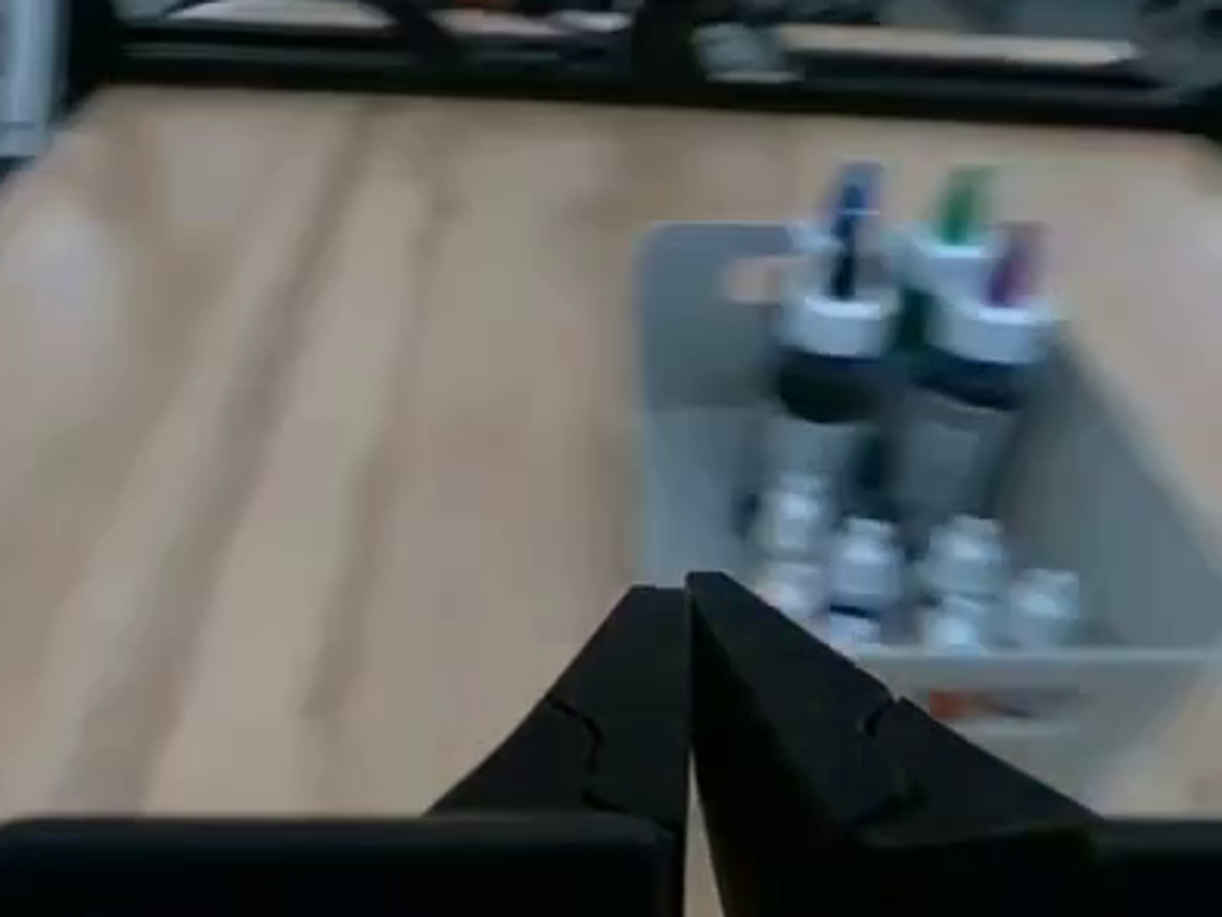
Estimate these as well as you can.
The estimated width of the white ribbed cap at (965, 561) is 2.3 cm.
The white ribbed cap at (965, 561) has a depth from the camera of 29.3 cm.
